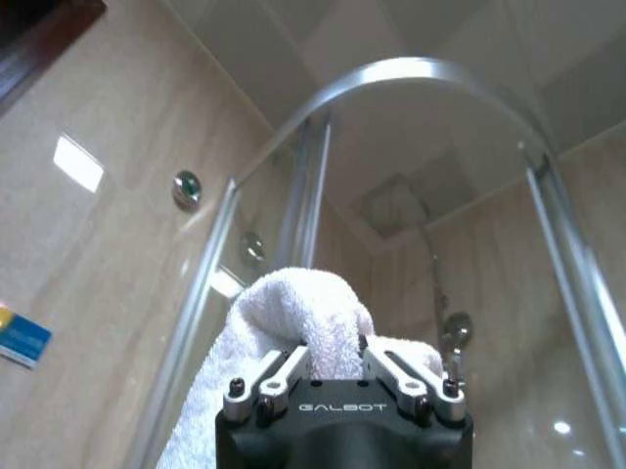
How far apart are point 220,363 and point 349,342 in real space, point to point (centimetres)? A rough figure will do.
Approximately 9 centimetres

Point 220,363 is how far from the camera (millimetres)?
Approximately 219 millimetres

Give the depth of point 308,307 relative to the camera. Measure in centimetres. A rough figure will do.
Approximately 22 centimetres

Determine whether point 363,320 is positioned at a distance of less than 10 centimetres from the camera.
No

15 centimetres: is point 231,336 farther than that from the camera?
Yes

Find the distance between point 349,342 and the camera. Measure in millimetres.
Approximately 204 millimetres

